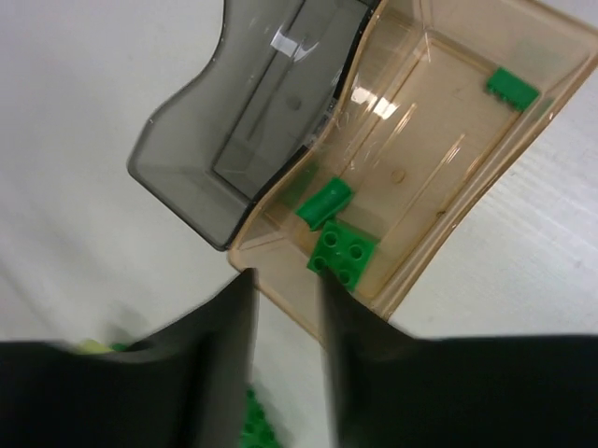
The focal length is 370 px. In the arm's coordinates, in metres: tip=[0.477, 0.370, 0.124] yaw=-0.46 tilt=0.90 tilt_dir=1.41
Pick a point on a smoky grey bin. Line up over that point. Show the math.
Smoky grey bin: at (263, 112)
Going straight down, the gripper lands at: (333, 257)
Gap right in the picture ≈ -0.051 m
Gap up in the picture ≈ 0.092 m
Picture right, in the arm's axes = (cos(yaw), sin(yaw)) = (cos(-0.46), sin(-0.46)) = (0.896, -0.444)
Picture up, in the arm's axes = (-sin(yaw), cos(yaw)) = (0.444, 0.896)
Move = gap right × picture right + gap up × picture up = -0.051 × (0.896, -0.444) + 0.092 × (0.444, 0.896) = (-0.005, 0.105) m
Target = tip + move = (0.477, 0.370) + (-0.005, 0.105) = (0.472, 0.475) m
Distance to move = √((-0.005)² + 0.105²) = 0.105 m
Lined up already (within 0.02 m)? 0.105 ≥ 0.02, so no
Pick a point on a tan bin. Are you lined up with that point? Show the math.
Tan bin: at (420, 122)
Going straight down, the gripper lands at: (333, 257)
Gap right in the picture ≈ 0.047 m
Gap up in the picture ≈ 0.075 m
Picture right, in the arm's axes = (cos(yaw), sin(yaw)) = (cos(-0.46), sin(-0.46)) = (0.896, -0.444)
Picture up, in the arm's axes = (-sin(yaw), cos(yaw)) = (0.444, 0.896)
Move = gap right × picture right + gap up × picture up = 0.047 × (0.896, -0.444) + 0.075 × (0.444, 0.896) = (0.075, 0.046) m
Target = tip + move = (0.477, 0.370) + (0.075, 0.046) = (0.552, 0.416) m
Distance to move = √(0.075² + 0.046²) = 0.088 m
Lined up (within 0.02 m)? 0.088 ≥ 0.02, so no
